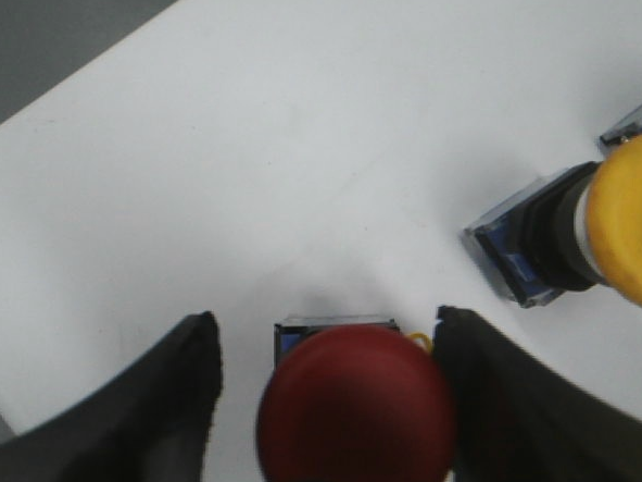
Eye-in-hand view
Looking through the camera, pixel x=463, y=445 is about 4.0 in away.
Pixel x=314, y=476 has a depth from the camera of 3.9 in.
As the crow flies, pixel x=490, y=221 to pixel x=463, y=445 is 3.1 in.
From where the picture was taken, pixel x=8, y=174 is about 6.8 in away.
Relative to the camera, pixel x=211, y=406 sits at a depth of 4.2 in.
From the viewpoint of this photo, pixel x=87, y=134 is 6.9 in away.
